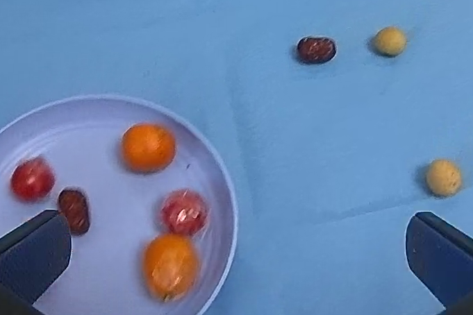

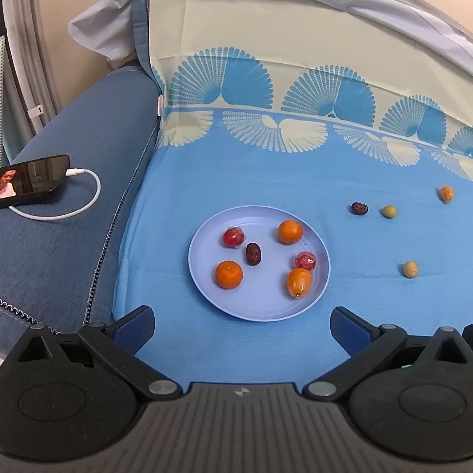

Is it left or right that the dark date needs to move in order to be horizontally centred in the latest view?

left

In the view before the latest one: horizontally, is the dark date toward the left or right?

right

